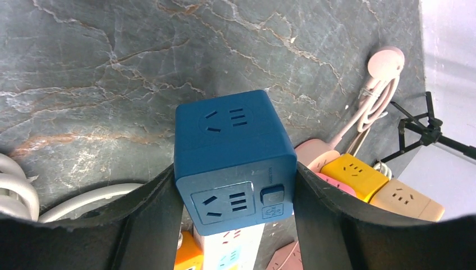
To touch the blue cube plug, would the camera have to travel farther than the white power strip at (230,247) is from it? -> No.
With only the camera's flash lighting them and equally reflective surfaces, which should I tell someone will look dimmer, the white power strip or the blue cube plug? -> The white power strip.
